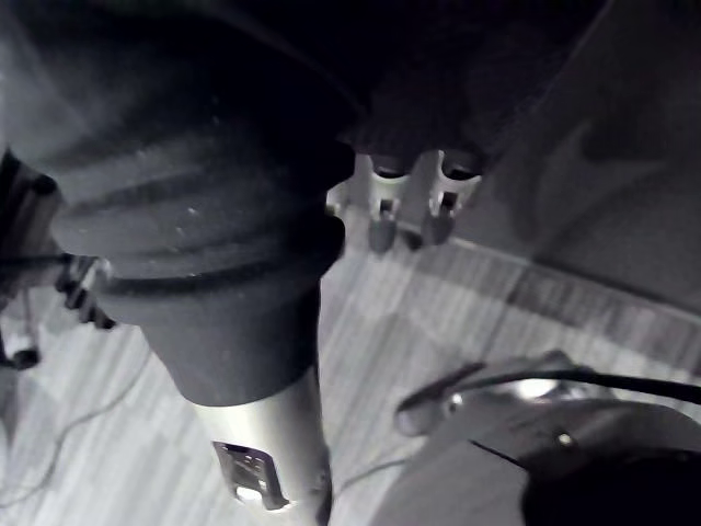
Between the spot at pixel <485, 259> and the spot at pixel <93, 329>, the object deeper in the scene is the spot at pixel <93, 329>.
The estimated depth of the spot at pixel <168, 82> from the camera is 43 mm.
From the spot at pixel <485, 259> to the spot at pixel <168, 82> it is 591 mm.
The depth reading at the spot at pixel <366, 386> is 601 mm.
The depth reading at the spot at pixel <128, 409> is 776 mm.
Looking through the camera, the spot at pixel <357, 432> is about 595 mm away.
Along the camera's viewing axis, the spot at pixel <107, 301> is 61 mm out.
